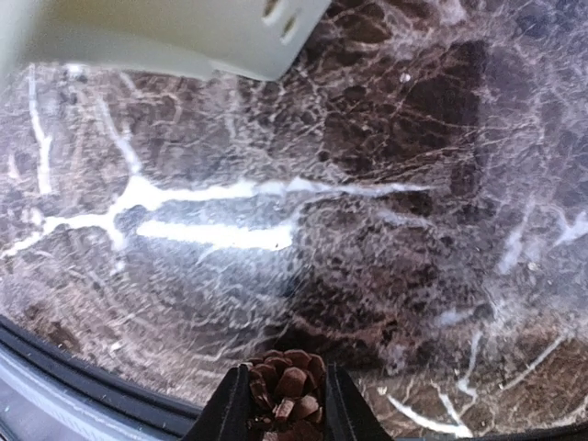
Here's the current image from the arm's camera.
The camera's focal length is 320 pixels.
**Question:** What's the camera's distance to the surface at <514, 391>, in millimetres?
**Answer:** Looks like 99 mm.

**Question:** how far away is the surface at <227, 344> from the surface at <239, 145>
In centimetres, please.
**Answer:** Looks like 8.1 cm.

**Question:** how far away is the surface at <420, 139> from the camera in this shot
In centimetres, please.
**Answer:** 8.4 cm from the camera.

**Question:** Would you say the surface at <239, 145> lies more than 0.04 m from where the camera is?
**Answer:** yes

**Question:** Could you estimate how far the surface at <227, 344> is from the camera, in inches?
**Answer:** About 4.9 in.

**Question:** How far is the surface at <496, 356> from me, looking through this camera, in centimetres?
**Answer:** The camera is 9.7 cm from the surface at <496, 356>.

